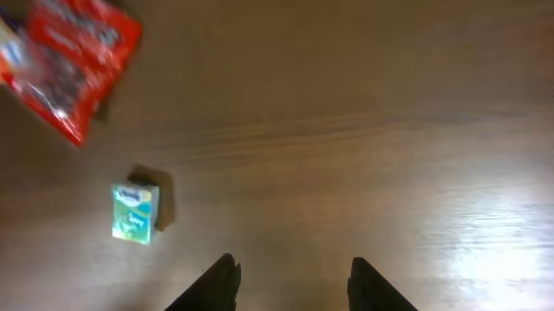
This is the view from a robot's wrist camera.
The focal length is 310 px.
Question: How far should the hand move laterally to line up with the box located at [135, 197]? [mm] Return JSON. Use signs: + is right.
Answer: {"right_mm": -197}

Question: What's the distance from my viewpoint to the box located at [135, 197]? [mm] Return JSON.
Answer: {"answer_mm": 383}

